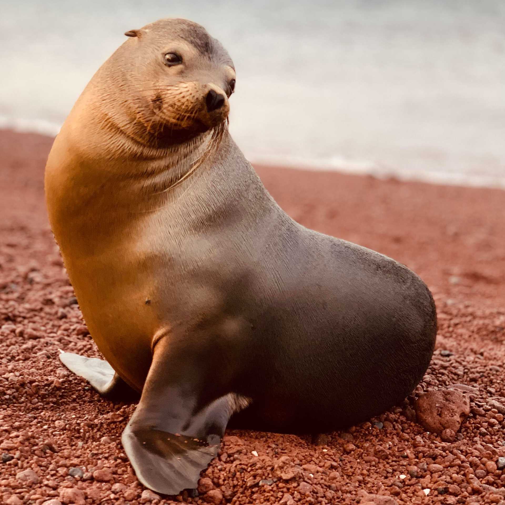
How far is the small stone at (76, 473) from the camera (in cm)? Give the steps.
Endpoints: (68, 472), (84, 472)
True span ≈ 6.3 cm
Span in pixels = 84 - 68 = 16 px
Focal length ≈ 680 px
Distance = focal length × true span / span in pixels = 680 × 6.3 / 16 = 267.8 cm
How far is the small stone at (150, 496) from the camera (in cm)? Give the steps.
Endpoints: (140, 498), (161, 498)
True span ≈ 7.8 cm
Span in pixels = 161 - 140 = 21 px
Distance = focal length × true span / span in pixels = 680 × 7.8 / 21 = 252.6 cm
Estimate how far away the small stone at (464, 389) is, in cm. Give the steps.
Endpoints: (448, 385), (478, 392)
True span ≈ 16.9 cm
Span in pixels = √((478 - 448)² + (392 - 385)²) = 31 px
Distance = focal length × true span / span in pixels = 680 × 16.9 / 31 = 370.7 cm
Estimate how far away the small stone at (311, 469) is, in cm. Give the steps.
Endpoints: (303, 465), (321, 472)
True span ≈ 7.8 cm
Span in pixels = √((321 - 303)² + (472 - 465)²) = 19 px
Distance = focal length × true span / span in pixels = 680 × 7.8 / 19 = 279.2 cm
